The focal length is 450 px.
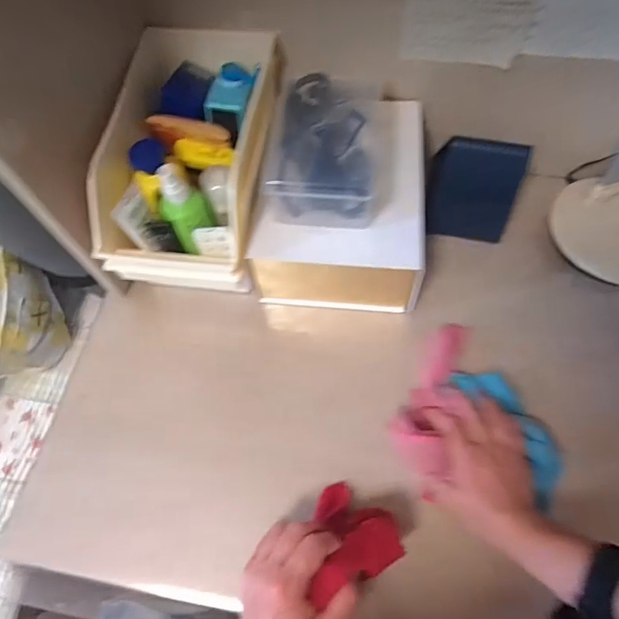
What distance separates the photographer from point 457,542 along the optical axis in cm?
46.5

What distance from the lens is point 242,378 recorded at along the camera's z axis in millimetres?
532

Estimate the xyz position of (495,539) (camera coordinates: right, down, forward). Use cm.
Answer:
(16.5, 20.3, 39.7)

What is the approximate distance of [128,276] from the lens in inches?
19.50

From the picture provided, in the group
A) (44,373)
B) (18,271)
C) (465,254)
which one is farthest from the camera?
(44,373)

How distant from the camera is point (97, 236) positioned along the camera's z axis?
46.1 cm

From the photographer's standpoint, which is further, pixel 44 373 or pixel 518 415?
pixel 44 373

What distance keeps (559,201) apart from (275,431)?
0.46m

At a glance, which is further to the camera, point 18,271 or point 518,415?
point 18,271

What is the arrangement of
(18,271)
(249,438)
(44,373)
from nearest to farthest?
(249,438) → (18,271) → (44,373)

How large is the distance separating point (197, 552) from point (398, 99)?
562 millimetres

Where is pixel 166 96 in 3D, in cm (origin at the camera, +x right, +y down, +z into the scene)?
(-16.2, -24.3, 50.9)

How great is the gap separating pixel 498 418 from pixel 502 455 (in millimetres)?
42

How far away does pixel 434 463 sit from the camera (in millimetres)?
435

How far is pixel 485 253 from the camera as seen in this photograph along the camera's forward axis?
62.7cm

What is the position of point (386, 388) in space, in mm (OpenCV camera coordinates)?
(93, 95, 538)

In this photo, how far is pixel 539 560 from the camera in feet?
1.21

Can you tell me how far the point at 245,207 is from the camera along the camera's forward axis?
46.0cm

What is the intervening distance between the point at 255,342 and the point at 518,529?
0.33 m

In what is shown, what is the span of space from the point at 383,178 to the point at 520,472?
0.34 metres

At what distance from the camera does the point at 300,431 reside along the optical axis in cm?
53.1

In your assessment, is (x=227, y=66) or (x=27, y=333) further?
(x=27, y=333)

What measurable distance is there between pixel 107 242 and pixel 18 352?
1.326 ft
